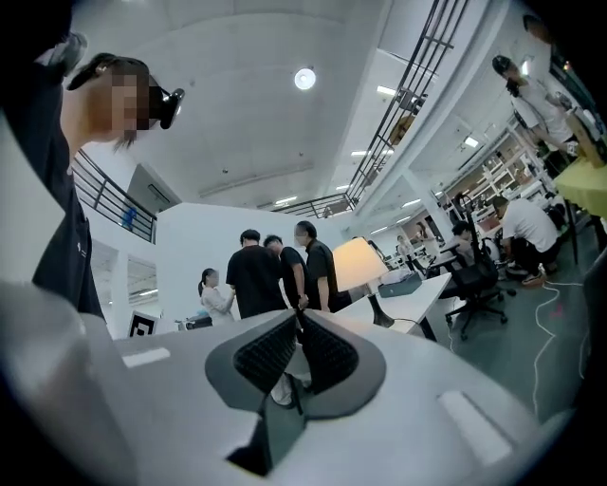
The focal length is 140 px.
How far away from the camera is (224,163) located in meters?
4.660

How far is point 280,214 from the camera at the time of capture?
2843mm

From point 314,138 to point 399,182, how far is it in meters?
3.583

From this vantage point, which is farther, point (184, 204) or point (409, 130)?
point (184, 204)

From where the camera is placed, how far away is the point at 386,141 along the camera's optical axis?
2.779 meters

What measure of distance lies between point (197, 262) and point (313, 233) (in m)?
2.203

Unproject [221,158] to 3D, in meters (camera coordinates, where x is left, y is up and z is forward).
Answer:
(2.899, 3.008, 4.418)

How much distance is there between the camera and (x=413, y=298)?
562 millimetres

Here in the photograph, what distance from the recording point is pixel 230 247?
2.442m

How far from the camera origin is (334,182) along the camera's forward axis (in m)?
6.857

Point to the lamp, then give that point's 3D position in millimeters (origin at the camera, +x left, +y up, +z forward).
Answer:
(358, 264), at (-204, -84, 481)

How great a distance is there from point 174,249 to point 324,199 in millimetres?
4706

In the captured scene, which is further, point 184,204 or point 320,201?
point 320,201

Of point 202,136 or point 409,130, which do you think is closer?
point 409,130

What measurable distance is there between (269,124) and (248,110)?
85.7cm

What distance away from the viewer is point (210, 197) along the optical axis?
18.894 ft

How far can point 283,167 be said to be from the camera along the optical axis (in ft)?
18.796

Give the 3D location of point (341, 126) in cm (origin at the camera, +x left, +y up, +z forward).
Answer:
(-132.8, 369.9, 385.1)
